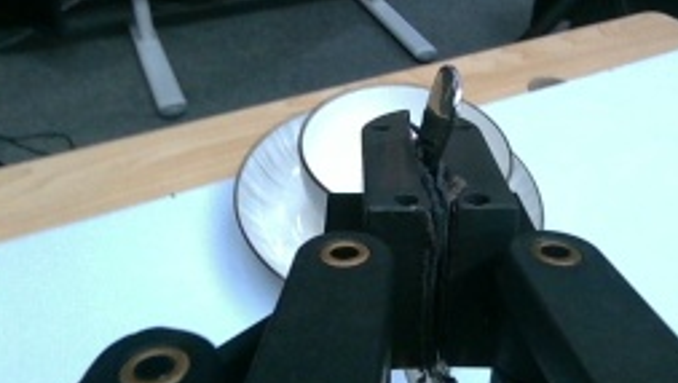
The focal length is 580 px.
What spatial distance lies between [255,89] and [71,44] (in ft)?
1.932

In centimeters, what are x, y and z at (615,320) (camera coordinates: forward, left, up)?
(6.2, -3.0, -1.4)

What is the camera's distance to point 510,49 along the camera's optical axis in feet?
1.895

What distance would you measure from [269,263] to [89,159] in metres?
0.200

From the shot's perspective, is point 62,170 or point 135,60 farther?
point 135,60

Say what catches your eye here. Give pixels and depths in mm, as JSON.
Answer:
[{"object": "spoon", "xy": [443, 103], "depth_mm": 104}]

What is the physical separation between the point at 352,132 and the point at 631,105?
10.81 inches

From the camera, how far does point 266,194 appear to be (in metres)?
0.353

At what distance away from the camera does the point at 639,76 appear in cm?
51.1

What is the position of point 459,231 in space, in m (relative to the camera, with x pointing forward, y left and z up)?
(0.082, -0.017, -0.006)

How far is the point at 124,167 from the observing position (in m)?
0.423

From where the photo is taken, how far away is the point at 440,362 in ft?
0.294

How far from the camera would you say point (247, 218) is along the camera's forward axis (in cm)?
32.9

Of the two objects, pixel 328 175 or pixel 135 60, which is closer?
pixel 328 175

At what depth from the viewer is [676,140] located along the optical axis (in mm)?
442

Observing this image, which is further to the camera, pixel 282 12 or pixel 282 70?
pixel 282 12

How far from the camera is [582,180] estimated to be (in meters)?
0.406

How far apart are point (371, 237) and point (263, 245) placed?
248 mm
